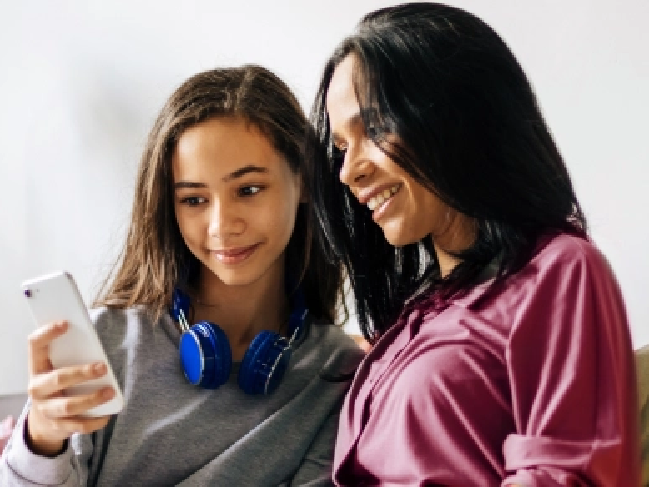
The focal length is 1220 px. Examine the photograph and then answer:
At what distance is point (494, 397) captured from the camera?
1.25m

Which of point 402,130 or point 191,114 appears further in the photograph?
point 191,114

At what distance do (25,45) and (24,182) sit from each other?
309mm

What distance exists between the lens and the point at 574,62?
175 centimetres

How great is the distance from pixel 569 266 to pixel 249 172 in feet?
1.81

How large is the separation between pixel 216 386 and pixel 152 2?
1.11 meters

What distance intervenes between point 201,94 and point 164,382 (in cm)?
40

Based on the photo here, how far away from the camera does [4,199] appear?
9.31 ft

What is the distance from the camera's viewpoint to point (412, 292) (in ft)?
5.10

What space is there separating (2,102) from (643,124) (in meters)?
1.65

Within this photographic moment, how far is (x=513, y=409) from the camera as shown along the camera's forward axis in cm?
124

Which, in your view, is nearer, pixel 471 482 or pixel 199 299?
pixel 471 482

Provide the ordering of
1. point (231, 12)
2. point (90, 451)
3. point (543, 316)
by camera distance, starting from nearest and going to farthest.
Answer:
point (543, 316) < point (90, 451) < point (231, 12)

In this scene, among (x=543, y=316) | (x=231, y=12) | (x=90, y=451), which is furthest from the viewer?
(x=231, y=12)

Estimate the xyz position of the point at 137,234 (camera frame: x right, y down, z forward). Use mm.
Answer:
(-264, -13, 1725)

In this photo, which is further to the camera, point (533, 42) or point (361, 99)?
point (533, 42)

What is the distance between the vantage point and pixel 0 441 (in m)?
2.02

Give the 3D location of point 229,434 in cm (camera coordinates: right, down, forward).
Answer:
(-13, 25, 161)

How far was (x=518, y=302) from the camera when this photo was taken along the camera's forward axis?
1.28 meters

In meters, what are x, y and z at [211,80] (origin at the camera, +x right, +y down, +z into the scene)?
(-0.16, -0.23, 1.73)

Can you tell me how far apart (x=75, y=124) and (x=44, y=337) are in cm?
142

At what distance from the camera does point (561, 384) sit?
1173mm

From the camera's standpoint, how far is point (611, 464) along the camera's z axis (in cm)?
115
